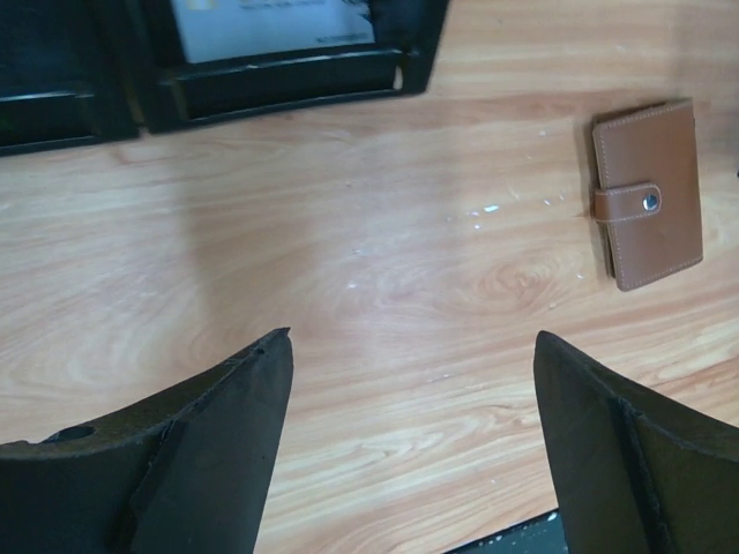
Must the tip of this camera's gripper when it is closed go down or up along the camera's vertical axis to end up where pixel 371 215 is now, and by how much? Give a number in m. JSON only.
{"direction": "up", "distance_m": 0.051}

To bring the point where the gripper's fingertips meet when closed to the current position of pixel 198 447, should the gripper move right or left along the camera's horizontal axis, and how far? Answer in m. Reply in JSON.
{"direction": "left", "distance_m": 0.042}

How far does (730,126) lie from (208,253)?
34.7 centimetres

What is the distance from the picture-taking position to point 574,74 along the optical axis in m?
0.281

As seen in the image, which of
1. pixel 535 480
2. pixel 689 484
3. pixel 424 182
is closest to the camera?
pixel 689 484

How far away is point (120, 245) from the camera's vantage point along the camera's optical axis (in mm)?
231

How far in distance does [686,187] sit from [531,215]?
0.350 ft

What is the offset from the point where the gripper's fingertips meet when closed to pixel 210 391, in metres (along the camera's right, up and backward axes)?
(-0.043, -0.003, 0.052)

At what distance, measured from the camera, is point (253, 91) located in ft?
0.656

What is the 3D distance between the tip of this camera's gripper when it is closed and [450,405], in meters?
0.160

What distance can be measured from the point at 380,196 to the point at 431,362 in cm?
9.9

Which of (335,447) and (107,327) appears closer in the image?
(107,327)

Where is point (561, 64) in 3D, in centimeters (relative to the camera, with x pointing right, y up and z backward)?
(11.1, 12.3, -27.8)

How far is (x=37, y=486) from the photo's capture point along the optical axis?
0.051 m

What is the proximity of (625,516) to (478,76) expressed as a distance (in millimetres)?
238

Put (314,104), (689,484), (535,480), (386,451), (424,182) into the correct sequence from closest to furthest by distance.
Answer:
(689,484) < (314,104) < (424,182) < (386,451) < (535,480)

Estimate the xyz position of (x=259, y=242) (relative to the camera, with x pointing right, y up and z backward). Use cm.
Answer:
(-5.3, 1.6, -24.8)

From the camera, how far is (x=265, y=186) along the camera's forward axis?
0.800 ft

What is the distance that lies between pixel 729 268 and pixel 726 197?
53 millimetres

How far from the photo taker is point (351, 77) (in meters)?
0.210

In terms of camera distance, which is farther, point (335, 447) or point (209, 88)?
point (335, 447)

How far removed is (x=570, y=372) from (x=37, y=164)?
0.730 feet

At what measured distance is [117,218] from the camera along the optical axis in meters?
0.229

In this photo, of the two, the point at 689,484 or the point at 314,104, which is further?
the point at 314,104

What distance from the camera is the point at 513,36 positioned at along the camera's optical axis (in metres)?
0.266

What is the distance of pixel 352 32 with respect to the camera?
0.782ft

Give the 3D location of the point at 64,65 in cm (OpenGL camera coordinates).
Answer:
(-10.1, 7.1, -17.6)
